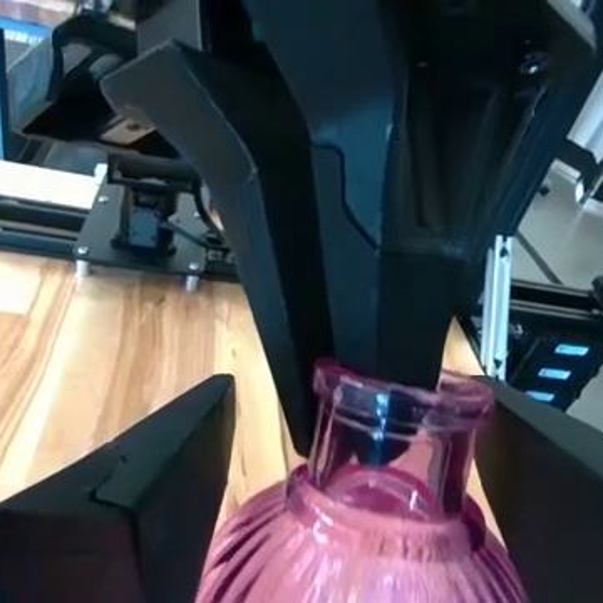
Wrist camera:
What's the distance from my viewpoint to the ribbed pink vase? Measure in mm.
77
